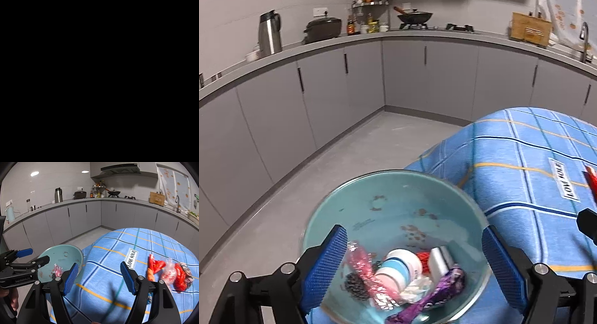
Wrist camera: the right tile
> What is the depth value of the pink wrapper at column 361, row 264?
28.6 centimetres
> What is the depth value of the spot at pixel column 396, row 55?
152.4 centimetres
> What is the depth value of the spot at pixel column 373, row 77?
159.1 centimetres
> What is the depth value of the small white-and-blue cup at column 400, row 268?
29.8 centimetres
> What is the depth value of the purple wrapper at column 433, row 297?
24.2 centimetres
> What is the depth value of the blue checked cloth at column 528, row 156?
27.7 centimetres
